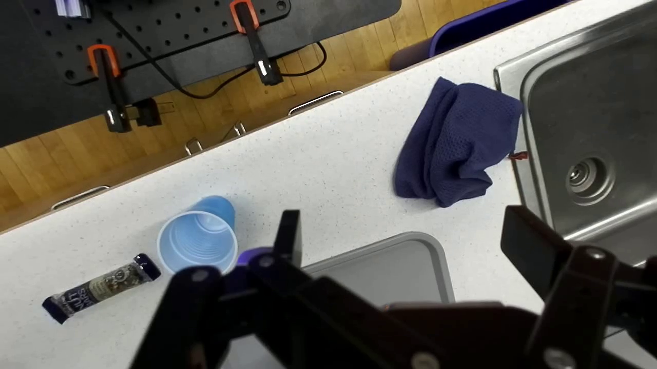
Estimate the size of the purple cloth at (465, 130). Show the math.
Real size ≈ 17.8 cm
Opposite edges: (435, 200), (484, 87)
Size in pixels = √((484 − 435)² + (200 − 87)²) = 123 px
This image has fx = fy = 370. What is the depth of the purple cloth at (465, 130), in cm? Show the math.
Distance = focal length × real size / size in pixels = 370 × 17.8 / 123 = 53.5 cm
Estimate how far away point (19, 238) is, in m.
0.529
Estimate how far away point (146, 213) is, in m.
0.545
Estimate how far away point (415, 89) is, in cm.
55.2
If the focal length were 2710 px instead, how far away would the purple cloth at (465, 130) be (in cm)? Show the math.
Distance = focal length × real size / size in pixels = 2710 × 17.8 / 123 = 392.2 cm
